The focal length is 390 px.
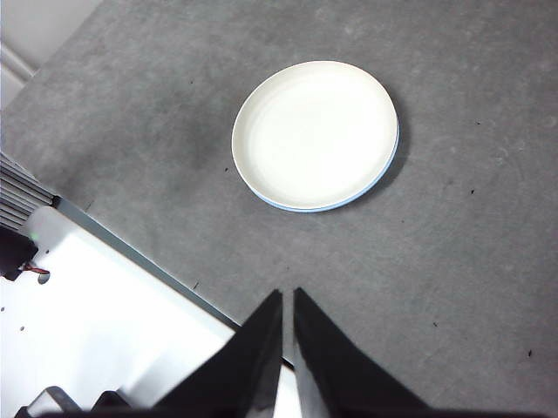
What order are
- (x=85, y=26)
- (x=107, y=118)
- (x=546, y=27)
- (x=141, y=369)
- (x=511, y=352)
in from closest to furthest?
1. (x=511, y=352)
2. (x=141, y=369)
3. (x=546, y=27)
4. (x=107, y=118)
5. (x=85, y=26)

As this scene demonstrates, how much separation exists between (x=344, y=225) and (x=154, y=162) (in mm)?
292

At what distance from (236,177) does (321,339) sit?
0.439 metres

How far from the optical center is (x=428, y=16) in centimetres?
53.5

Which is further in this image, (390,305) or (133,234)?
(133,234)

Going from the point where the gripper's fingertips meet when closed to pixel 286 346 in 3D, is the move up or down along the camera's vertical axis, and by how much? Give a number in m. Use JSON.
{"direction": "down", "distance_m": 0.114}

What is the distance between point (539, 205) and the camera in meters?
0.398

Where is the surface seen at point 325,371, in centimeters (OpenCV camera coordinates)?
(0.8, 3.2, 7.6)

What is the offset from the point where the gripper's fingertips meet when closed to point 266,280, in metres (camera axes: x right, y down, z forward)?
(-0.023, 0.053, 0.322)

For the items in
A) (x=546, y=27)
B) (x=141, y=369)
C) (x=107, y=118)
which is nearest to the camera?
(x=141, y=369)

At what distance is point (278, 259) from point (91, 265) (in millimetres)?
256

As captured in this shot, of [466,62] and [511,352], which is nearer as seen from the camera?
[511,352]

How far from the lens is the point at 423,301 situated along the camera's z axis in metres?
0.390

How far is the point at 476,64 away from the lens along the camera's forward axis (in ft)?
1.588

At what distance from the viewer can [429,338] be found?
376mm

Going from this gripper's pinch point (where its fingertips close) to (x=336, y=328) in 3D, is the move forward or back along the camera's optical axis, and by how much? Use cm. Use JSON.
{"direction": "back", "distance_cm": 2.8}

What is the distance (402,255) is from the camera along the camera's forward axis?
0.413 meters

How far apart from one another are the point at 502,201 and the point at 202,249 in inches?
13.39

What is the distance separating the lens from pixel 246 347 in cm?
8.6

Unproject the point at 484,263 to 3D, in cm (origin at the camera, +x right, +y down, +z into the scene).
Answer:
(19.5, 5.5, 39.0)

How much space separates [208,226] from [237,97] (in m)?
0.200

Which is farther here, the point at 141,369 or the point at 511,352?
the point at 141,369

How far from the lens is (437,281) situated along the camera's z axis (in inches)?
15.51

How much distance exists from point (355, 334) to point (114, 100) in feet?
1.700

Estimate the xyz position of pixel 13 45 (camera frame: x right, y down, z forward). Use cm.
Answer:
(-83.3, -49.7, 119.9)

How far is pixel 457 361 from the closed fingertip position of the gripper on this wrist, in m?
0.307

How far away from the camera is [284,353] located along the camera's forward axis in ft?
1.333
